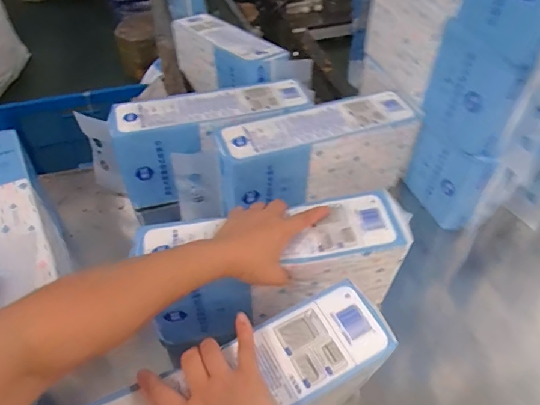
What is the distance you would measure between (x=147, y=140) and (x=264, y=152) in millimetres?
180

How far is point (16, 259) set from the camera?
17.51 inches

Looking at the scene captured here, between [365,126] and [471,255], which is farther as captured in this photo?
[471,255]

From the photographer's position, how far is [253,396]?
351 mm

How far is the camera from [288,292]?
539 millimetres

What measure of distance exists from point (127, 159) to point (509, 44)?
0.53 metres

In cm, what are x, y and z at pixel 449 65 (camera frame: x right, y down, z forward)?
(25.0, -19.0, 60.6)

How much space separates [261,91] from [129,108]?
0.701 feet

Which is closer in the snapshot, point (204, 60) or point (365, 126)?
point (365, 126)

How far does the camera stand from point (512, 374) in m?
0.90

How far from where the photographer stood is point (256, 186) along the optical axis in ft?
2.14

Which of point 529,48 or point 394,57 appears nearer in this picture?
point 529,48

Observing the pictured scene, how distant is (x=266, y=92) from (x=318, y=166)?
0.16 m

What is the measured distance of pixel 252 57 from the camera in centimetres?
74.2

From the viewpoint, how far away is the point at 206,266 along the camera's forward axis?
408mm

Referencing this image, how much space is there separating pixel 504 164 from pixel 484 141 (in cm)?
5.0

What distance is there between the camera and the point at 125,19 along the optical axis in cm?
232.0

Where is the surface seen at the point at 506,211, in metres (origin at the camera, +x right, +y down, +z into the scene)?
(0.403, 0.015, 0.743)

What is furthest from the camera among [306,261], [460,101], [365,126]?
[365,126]

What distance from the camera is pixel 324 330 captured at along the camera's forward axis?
435mm

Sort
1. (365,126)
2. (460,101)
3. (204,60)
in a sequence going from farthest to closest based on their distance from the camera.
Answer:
(204,60) > (365,126) > (460,101)

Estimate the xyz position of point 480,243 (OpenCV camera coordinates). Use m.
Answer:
(0.382, 0.075, 0.790)

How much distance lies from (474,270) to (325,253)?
0.46 metres
